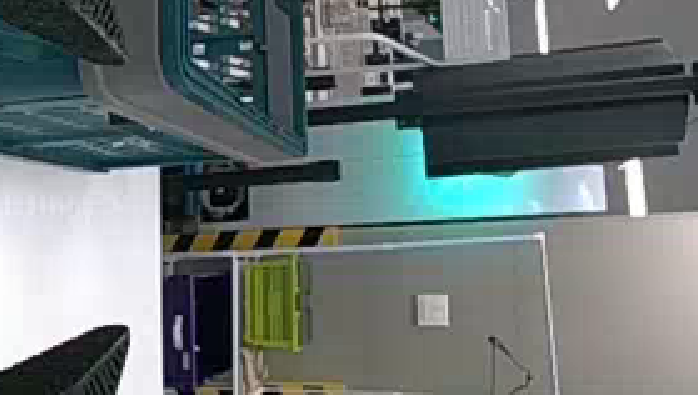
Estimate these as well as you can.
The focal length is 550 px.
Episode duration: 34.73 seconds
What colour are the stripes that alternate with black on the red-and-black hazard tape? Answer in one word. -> Yellow
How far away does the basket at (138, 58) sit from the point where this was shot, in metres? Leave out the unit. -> 0.29
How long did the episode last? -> The episode lasted 34.73 seconds.
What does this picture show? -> It is a sideways view of an indoor workspace, with dark gripper fingers over a white surface, a teal and grey crate, and other coloured containers in the background.
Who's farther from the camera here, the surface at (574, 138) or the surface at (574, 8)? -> surface at (574, 8)
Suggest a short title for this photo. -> Sideways view of a robot workspace
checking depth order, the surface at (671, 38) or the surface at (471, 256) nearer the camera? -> surface at (471, 256)
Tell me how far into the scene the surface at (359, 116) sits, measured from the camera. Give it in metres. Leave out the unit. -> 1.53
